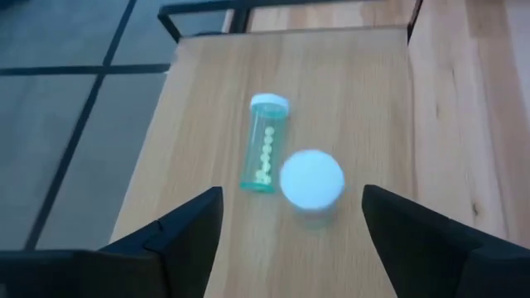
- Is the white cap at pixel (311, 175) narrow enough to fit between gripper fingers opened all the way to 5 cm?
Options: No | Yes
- Yes
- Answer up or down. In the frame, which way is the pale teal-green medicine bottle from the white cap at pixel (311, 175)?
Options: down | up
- up
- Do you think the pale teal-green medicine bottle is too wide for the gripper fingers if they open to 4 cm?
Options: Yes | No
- No
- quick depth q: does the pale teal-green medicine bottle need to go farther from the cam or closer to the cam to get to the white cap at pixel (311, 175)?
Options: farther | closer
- closer
